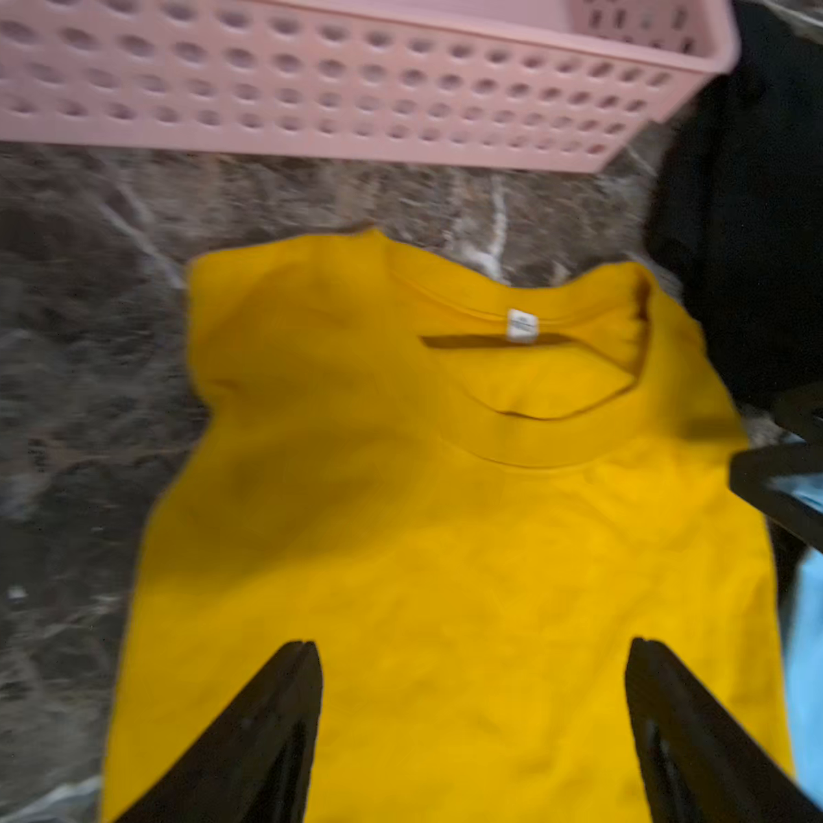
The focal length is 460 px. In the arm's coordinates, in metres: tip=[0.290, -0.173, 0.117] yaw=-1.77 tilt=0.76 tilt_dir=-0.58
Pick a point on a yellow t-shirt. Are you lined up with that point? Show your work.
Yellow t-shirt: pixel (449, 501)
Where the gripper would land if lowered vertically: (396, 592)
Error right in the image ≈ 0.020 m
Error up in the image ≈ 0.033 m
Image right, in the arm's axes = (cos(yaw), sin(yaw)) = (cos(-1.77), sin(-1.77)) = (-0.198, -0.980)
Image up, in the arm's axes = (-sin(yaw), cos(yaw)) = (0.980, -0.198)
Move = error right × image right + error up × image up = 0.020 × (-0.198, -0.980) + 0.033 × (0.980, -0.198) = (0.028, -0.026) m
Goal = tip + move = (0.290, -0.173) + (0.028, -0.026) = (0.318, -0.199) m
Length of the move = √(0.028² + (-0.026)²) = 0.038 m
Lined up (within 0.02 m)? 0.038 ≥ 0.02, so no
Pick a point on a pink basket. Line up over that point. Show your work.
Pink basket: pixel (517, 84)
Where the gripper would land if lowered vertically: (396, 592)
Error right in the image ≈ 0.033 m
Error up in the image ≈ 0.185 m
Image right, in the arm's axes = (cos(yaw), sin(yaw)) = (cos(-1.77), sin(-1.77)) = (-0.198, -0.980)
Image up, in the arm's axes = (-sin(yaw), cos(yaw)) = (0.980, -0.198)
Move = error right × image right + error up × image up = 0.033 × (-0.198, -0.980) + 0.185 × (0.980, -0.198) = (0.175, -0.069) m
Goal = tip + move = (0.290, -0.173) + (0.175, -0.069) = (0.465, -0.242) m
Length of the move = √(0.175² + (-0.069)²) = 0.188 m
Lined up to begin with (within 0.02 m)? 0.188 ≥ 0.02, so no
